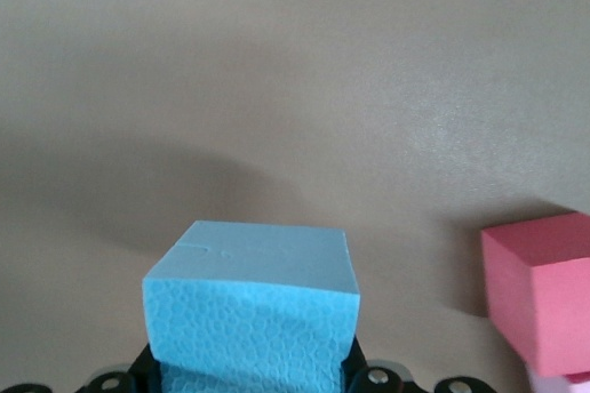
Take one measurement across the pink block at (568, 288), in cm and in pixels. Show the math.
Actual span ≈ 8.5 cm
Opposite edges: (562, 215), (577, 373)
Apparent span = √((577 − 562)² + (373 − 215)²) = 159 px
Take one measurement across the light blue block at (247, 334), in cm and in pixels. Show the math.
Actual span ≈ 5.8 cm
Opposite edges: (149, 334), (353, 334)
Apparent span = 353 − 149 = 204 px
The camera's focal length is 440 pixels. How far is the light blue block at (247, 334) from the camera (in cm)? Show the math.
Distance from the camera = focal length × actual span ÷ apparent span = 440 × 5.8 ÷ 204 = 12.5 cm
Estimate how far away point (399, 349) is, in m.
0.279
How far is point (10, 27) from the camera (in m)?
0.249
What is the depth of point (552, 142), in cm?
25.2
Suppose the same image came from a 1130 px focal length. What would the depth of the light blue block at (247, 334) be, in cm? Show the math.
Distance from the camera = focal length × actual span ÷ apparent span = 1130 × 5.8 ÷ 204 = 32.1 cm
